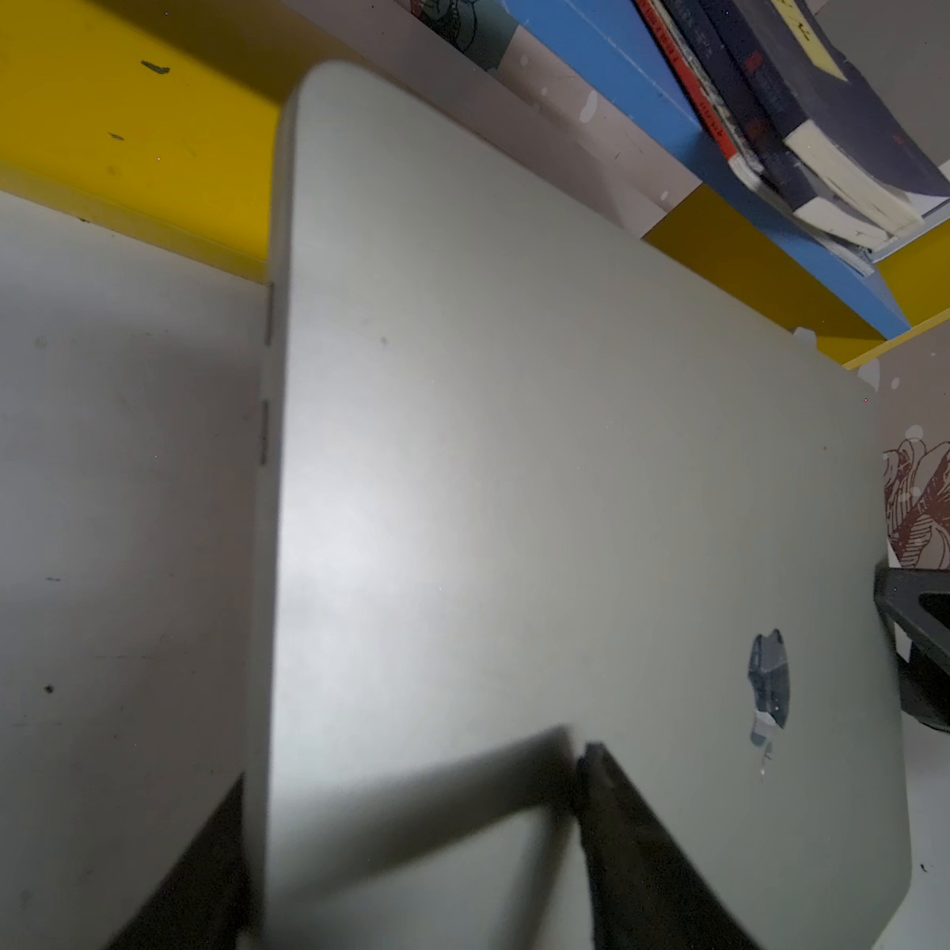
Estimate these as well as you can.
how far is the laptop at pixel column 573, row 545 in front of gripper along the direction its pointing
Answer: 19 millimeters.
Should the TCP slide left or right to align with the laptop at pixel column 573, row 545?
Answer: Right.
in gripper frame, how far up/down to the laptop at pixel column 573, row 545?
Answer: 31 millimeters up.
